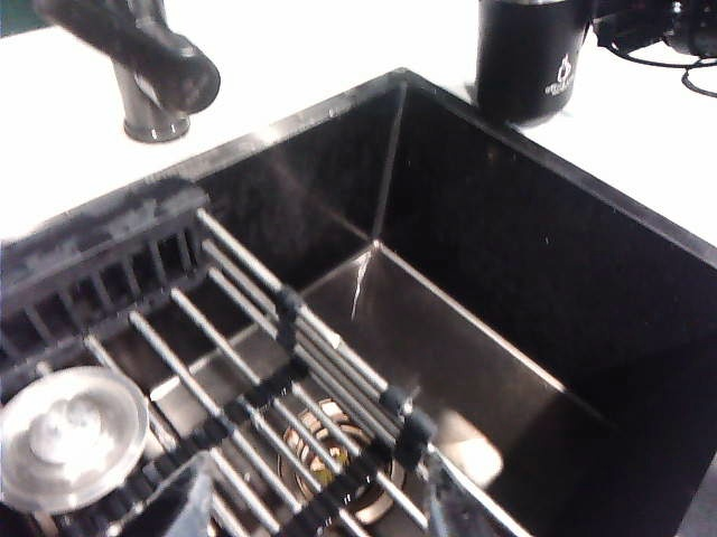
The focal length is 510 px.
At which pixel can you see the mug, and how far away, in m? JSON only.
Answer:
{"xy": [529, 57], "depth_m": 0.406}

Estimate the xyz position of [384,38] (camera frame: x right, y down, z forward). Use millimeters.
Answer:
(18, -244, 538)

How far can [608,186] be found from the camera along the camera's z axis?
0.41 m

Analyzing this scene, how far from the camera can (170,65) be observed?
29.2cm

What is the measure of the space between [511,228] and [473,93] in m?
0.13

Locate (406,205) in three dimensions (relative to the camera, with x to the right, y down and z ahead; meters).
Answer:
(0.041, -0.070, 0.550)

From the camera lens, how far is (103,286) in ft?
1.08

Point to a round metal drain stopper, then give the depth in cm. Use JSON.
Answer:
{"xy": [70, 436], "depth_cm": 28.6}

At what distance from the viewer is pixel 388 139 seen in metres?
0.51

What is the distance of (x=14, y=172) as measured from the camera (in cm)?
35.2

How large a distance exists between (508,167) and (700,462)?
26.3 centimetres

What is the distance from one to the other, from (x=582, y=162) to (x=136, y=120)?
0.36 metres

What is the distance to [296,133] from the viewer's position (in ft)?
1.34

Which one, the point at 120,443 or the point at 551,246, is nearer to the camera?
the point at 120,443

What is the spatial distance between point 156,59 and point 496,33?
0.856ft

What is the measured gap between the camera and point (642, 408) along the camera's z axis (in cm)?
45.8

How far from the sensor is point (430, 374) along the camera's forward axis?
51.7cm

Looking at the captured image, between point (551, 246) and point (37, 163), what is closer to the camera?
point (37, 163)

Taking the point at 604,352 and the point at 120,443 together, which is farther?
the point at 604,352

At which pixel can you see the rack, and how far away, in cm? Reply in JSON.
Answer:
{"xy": [280, 380], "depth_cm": 34.4}
